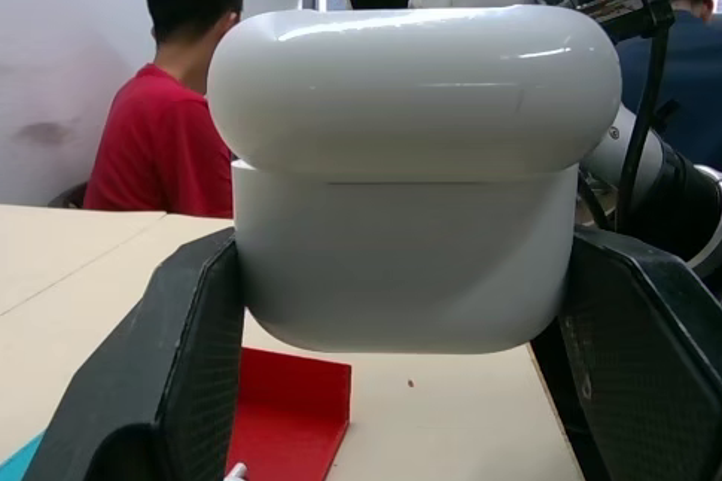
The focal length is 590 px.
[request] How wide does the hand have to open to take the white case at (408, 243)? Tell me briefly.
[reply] Looks like 5.0 centimeters.
